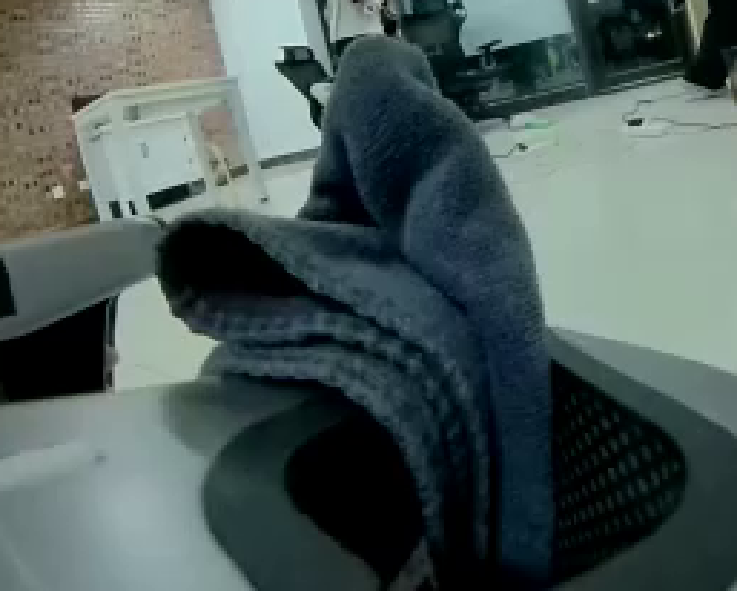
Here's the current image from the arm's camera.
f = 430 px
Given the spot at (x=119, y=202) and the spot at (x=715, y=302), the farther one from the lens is the spot at (x=119, y=202).
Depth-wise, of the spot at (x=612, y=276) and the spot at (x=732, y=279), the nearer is the spot at (x=732, y=279).
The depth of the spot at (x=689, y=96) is 5.6 ft.
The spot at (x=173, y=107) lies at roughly 7.4 ft from the camera.
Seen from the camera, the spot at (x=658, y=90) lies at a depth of 7.2 ft.
